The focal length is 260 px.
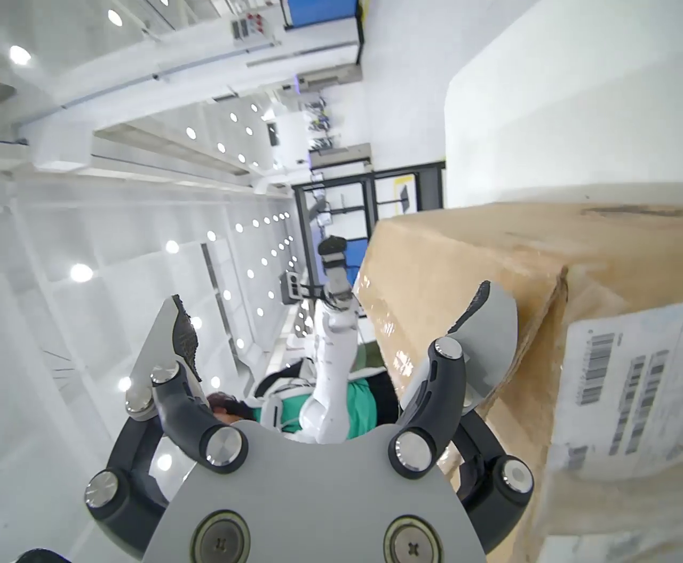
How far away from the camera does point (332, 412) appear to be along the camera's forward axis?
656mm

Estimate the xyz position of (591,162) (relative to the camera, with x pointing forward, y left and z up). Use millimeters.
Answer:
(197, -227, 96)

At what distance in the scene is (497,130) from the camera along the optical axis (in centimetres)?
31.2

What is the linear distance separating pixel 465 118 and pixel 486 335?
427 mm

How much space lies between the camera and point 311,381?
3.384 feet

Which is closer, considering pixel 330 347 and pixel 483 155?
pixel 483 155

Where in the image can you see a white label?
(624, 372)

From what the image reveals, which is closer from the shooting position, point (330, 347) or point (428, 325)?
point (428, 325)

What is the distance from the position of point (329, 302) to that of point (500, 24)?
1.532m

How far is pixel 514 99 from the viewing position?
0.887ft

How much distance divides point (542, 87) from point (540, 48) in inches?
1.43

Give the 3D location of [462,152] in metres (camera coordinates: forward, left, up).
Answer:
(0.412, -0.226, 0.203)

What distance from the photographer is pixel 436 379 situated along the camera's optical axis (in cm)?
7.5

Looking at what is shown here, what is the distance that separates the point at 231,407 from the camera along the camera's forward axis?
97.2 centimetres

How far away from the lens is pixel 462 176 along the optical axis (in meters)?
0.427

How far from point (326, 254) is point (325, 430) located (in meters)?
0.471

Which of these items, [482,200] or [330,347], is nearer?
[482,200]

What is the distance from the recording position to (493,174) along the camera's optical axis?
13.25 inches
